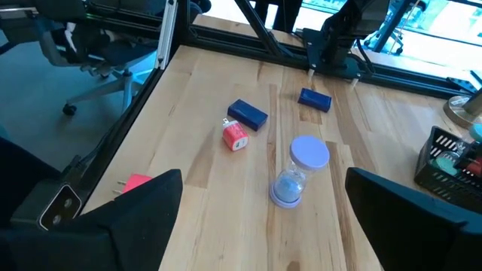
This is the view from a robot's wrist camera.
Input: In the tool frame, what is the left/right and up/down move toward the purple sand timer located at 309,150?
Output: 5.9 cm to the right; 5.5 cm down
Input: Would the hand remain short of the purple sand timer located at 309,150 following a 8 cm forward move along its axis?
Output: yes
